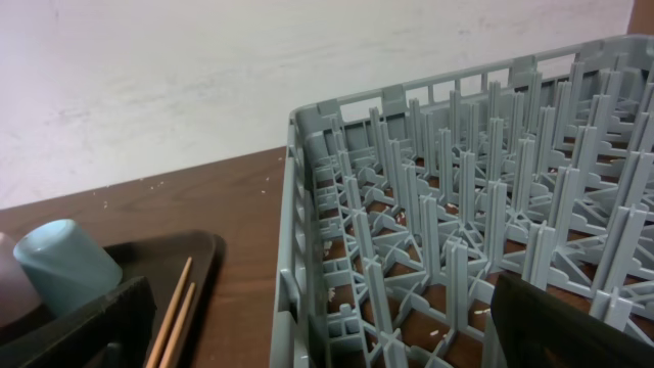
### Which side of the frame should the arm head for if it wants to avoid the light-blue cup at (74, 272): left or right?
Right.

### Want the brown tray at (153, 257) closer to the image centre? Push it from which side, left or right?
Left.

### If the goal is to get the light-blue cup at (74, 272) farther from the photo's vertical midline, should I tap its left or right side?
Right.

